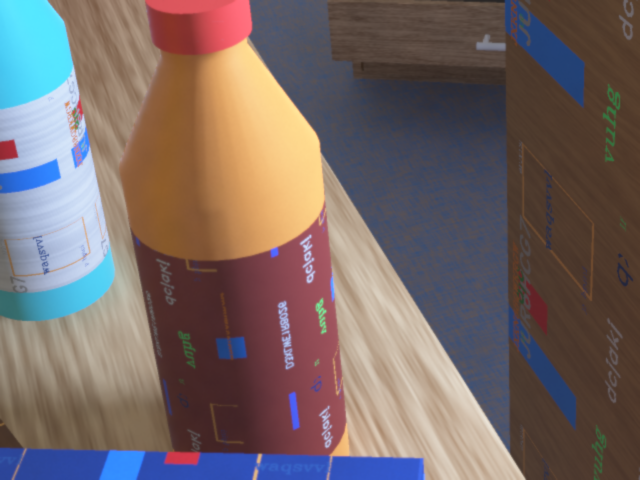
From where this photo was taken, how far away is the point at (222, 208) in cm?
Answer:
about 41.3 centimeters
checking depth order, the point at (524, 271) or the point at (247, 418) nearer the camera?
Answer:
the point at (247, 418)
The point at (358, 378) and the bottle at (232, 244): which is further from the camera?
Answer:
the point at (358, 378)
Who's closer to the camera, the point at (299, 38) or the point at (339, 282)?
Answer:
the point at (339, 282)
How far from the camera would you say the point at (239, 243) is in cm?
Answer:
about 42.0 centimeters
